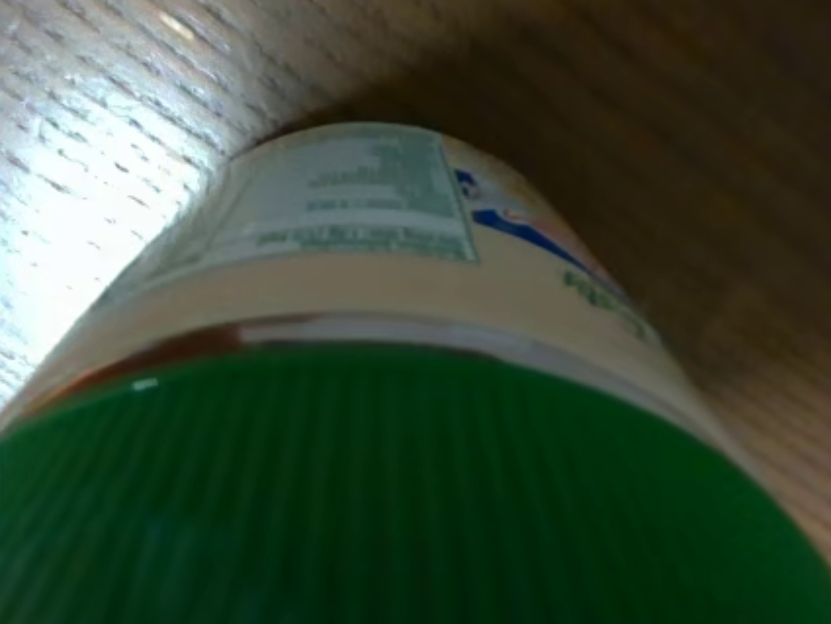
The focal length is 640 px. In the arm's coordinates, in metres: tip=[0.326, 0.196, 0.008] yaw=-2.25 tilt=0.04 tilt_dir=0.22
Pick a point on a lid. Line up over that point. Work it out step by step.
Lid: at (358, 454)
Going straight down, the gripper lands at: (345, 448)
Gap right in the image ≈ 0.002 m
Gap up in the image ≈ 0.039 m
Image right, in the arm's axes = (cos(yaw), sin(yaw)) = (cos(-2.25), sin(-2.25)) = (-0.628, -0.778)
Image up, in the arm's axes = (-sin(yaw), cos(yaw)) = (0.778, -0.628)
Move = gap right × image right + gap up × image up = 0.002 × (-0.628, -0.778) + 0.039 × (0.778, -0.628) = (0.029, -0.026) m
Goal = tip + move = (0.326, 0.196) + (0.029, -0.026) = (0.355, 0.170) m
Length of the move = √(0.029² + (-0.026)²) = 0.039 m
Already lined up (within 0.02 m)? 0.039 ≥ 0.02, so no
